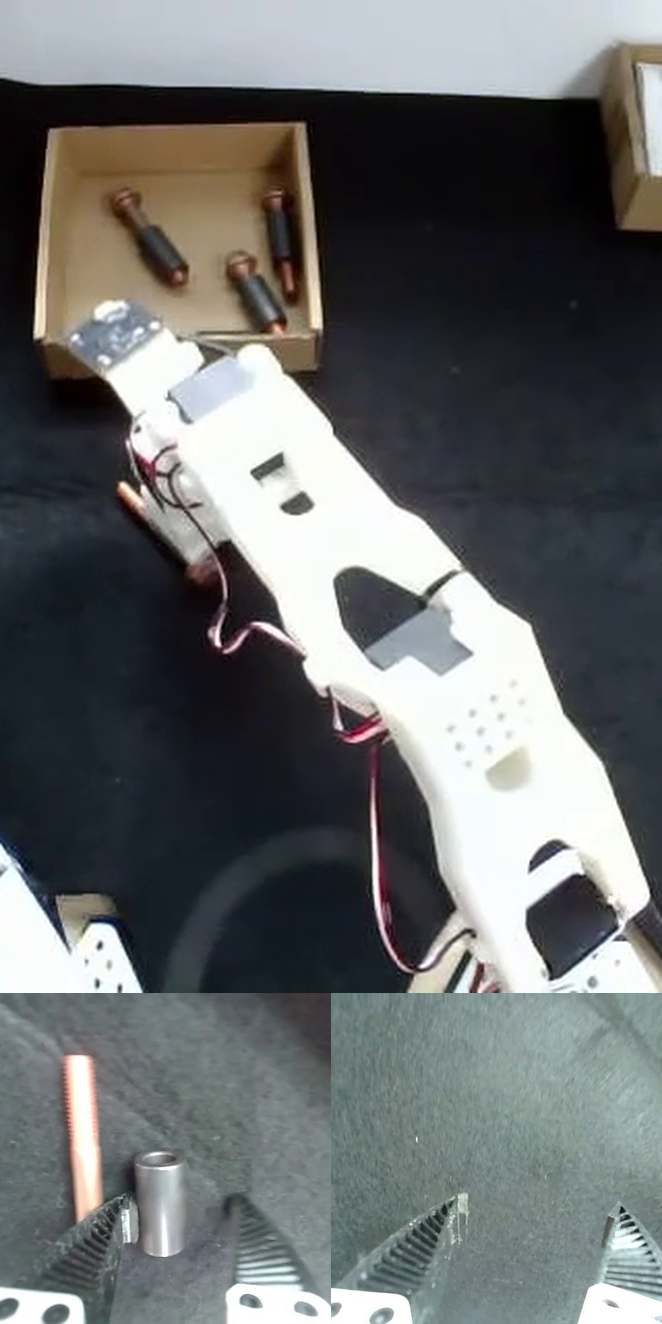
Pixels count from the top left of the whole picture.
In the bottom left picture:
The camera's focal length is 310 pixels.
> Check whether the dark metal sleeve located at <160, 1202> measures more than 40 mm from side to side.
No.
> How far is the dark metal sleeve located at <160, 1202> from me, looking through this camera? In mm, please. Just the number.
113
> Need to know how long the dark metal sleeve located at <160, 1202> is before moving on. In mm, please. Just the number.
41
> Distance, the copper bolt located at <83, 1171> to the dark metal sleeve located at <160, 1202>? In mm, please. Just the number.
33
